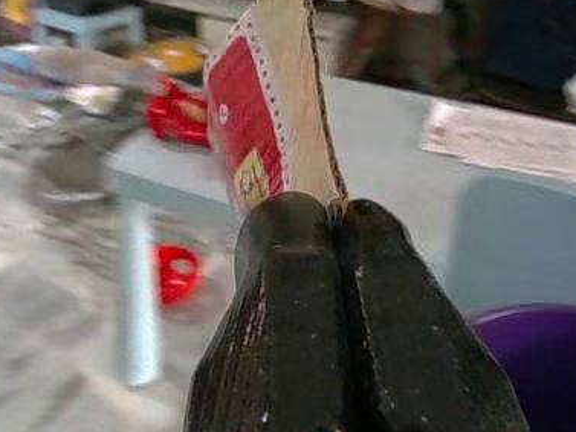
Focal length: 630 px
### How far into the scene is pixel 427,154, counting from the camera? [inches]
38.0 in.

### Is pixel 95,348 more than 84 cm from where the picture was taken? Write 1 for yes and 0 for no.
1

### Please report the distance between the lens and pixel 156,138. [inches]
Looks like 37.1 in.

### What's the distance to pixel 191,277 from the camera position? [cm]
I'd say 128.9 cm.

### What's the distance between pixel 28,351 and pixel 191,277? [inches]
13.2 in

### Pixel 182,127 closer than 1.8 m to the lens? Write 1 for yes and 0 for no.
1

